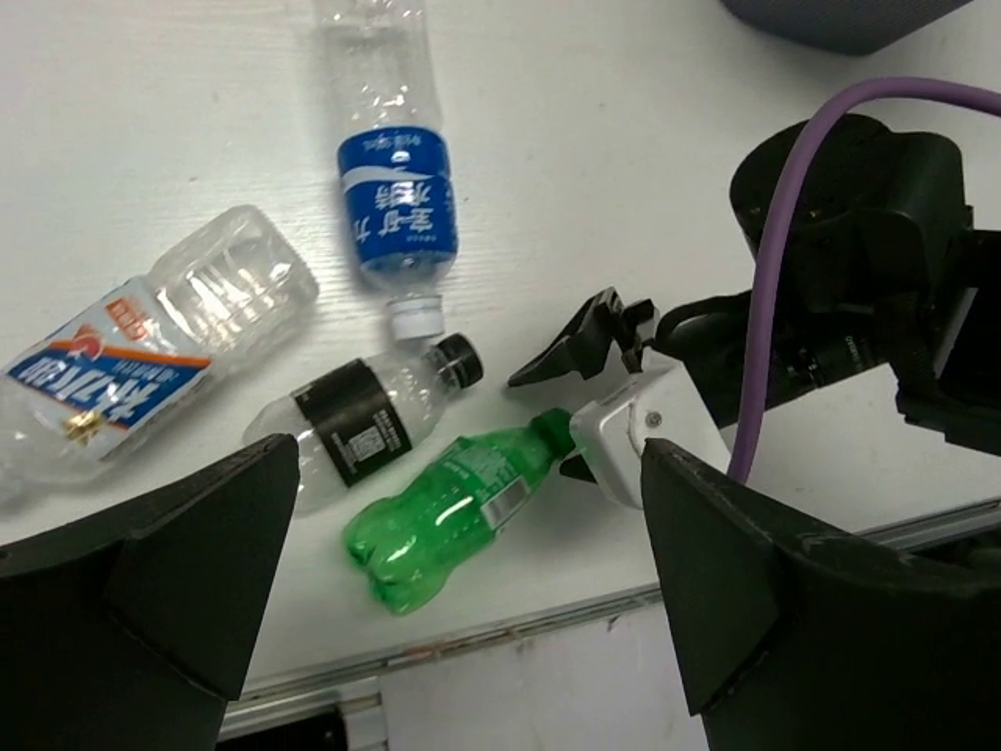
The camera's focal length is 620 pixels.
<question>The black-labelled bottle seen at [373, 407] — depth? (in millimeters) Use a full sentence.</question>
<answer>The black-labelled bottle seen at [373, 407] is at a depth of 322 millimeters.</answer>
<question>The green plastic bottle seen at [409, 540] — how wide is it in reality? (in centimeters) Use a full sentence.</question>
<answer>The breadth of the green plastic bottle seen at [409, 540] is about 5.4 centimeters.</answer>
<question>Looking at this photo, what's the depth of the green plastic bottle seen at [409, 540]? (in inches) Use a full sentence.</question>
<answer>The green plastic bottle seen at [409, 540] sits 12.9 inches from the camera.</answer>
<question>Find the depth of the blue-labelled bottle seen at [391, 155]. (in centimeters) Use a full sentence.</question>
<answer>The blue-labelled bottle seen at [391, 155] has a depth from the camera of 32.9 centimeters.</answer>
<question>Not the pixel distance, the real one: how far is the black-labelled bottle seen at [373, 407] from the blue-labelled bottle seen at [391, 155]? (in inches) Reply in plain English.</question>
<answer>Straight-line distance, the black-labelled bottle seen at [373, 407] to the blue-labelled bottle seen at [391, 155]: 5.3 inches.</answer>
